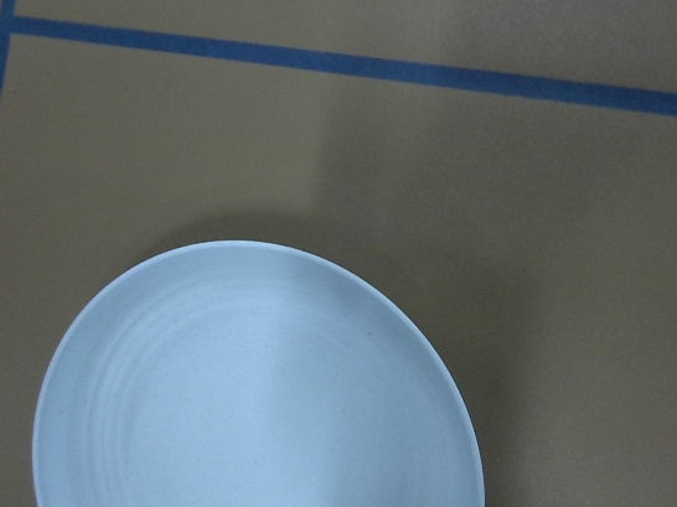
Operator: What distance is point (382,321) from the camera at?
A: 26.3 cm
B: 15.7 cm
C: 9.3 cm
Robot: A
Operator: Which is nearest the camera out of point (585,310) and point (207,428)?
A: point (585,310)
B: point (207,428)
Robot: A
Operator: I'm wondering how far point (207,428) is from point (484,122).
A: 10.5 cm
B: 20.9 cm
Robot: B
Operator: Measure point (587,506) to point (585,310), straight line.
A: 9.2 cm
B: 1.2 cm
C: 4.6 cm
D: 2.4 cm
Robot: A
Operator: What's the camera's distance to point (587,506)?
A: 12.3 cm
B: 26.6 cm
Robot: B
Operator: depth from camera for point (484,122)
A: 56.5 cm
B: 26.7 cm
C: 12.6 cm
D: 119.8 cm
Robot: B
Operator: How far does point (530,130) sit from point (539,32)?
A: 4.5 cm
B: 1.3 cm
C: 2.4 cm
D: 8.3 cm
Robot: A
